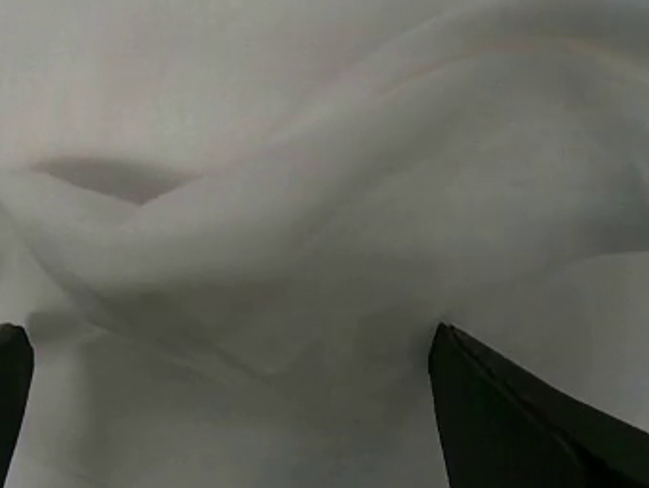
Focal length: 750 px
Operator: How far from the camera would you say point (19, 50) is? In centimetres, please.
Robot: I'd say 15 cm.
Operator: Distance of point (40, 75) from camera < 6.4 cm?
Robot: no
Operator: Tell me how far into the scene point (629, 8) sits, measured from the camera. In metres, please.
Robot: It's roughly 0.14 m from the lens.
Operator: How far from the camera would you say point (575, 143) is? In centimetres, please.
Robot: About 15 cm.
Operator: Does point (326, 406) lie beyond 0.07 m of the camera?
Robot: yes
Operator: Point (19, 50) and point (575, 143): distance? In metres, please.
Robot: They're about 0.11 m apart.
